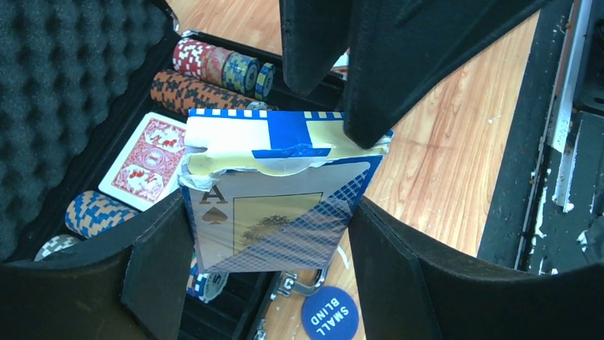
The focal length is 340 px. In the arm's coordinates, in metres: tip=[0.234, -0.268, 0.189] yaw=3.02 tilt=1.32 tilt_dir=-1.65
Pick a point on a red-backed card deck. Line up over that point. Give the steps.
Red-backed card deck: pixel (139, 182)
Going straight down, the gripper lands at: (274, 196)
Gap right in the image ~ -0.150 m
Gap up in the image ~ 0.062 m
Image right, in the arm's axes = (cos(yaw), sin(yaw)) = (cos(3.02), sin(3.02)) = (-0.993, 0.121)
Image up, in the arm's axes = (-sin(yaw), cos(yaw)) = (-0.121, -0.993)
Move = gap right * image right + gap up * image up = -0.150 * (-0.993, 0.121) + 0.062 * (-0.121, -0.993) = (0.141, -0.080) m
Goal = tip + move = (0.234, -0.268) + (0.141, -0.080) = (0.375, -0.348) m
Length of the move = sqrt(0.141**2 + (-0.080)**2) = 0.162 m
Lined up before the move (within 0.02 m)? 0.162 >= 0.02, so no
